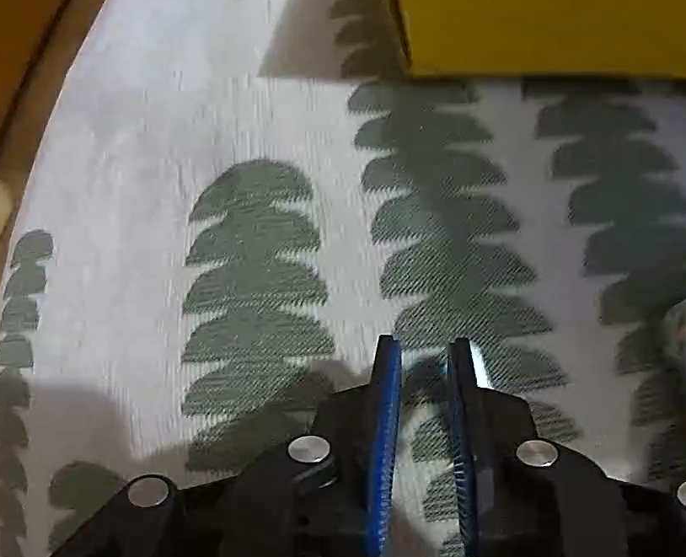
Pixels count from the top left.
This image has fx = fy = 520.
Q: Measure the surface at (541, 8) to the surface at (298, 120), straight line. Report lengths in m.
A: 0.090m
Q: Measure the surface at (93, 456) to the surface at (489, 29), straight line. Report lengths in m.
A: 0.185m
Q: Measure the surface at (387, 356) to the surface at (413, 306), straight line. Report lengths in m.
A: 0.037m
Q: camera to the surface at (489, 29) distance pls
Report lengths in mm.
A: 145mm
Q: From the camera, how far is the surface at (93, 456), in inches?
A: 5.8in
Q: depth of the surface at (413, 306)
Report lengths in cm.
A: 14.9cm
